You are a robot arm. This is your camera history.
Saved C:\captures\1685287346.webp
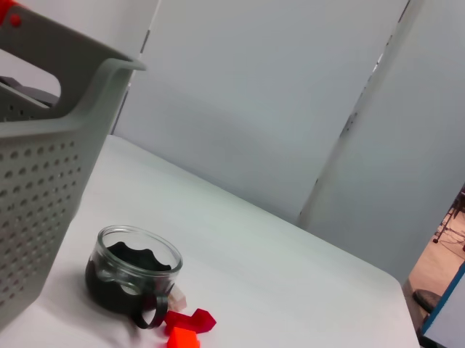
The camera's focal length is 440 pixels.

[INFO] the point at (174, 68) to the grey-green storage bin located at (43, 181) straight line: 60.5 cm
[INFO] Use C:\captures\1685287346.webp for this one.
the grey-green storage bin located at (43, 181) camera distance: 24.8 cm
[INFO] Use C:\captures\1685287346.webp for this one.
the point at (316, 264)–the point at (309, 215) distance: 19.1 cm
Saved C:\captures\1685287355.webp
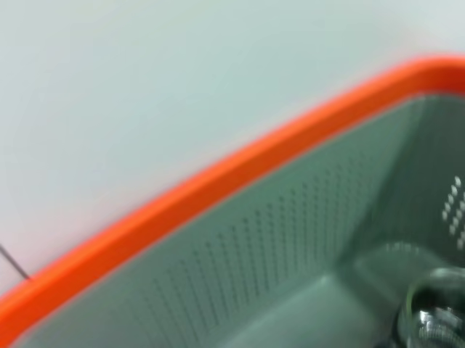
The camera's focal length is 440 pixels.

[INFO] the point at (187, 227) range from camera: 27.4 cm
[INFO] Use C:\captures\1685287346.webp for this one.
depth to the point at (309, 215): 84.1 cm
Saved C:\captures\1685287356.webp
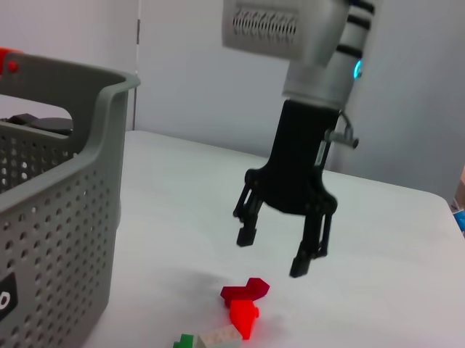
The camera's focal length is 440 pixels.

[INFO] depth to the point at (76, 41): 69.1 cm
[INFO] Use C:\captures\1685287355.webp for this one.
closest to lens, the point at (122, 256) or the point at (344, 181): The point at (122, 256)
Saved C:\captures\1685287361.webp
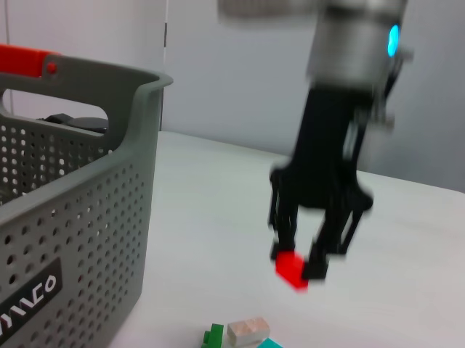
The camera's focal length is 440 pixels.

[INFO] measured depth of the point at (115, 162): 26.1 cm
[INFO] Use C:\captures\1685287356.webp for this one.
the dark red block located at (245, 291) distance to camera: 41.2 cm
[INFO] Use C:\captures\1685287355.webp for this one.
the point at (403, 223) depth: 42.0 cm
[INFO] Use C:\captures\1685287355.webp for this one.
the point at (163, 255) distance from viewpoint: 27.6 cm
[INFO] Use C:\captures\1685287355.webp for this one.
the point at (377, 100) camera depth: 31.1 cm
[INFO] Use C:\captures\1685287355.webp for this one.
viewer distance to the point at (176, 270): 29.1 cm
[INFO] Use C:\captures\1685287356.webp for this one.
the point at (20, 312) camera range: 23.4 cm
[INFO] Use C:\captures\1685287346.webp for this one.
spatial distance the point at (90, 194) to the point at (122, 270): 24.0 cm
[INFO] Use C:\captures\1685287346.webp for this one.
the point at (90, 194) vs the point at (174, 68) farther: The point at (174, 68)
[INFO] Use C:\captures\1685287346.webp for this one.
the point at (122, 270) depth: 34.6 cm
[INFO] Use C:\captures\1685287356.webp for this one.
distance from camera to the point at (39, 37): 61.3 cm
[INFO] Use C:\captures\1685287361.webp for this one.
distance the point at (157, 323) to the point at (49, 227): 17.5 cm
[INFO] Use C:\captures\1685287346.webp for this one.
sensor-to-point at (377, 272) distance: 74.4 cm
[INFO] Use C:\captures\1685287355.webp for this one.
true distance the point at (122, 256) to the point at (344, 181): 18.2 cm
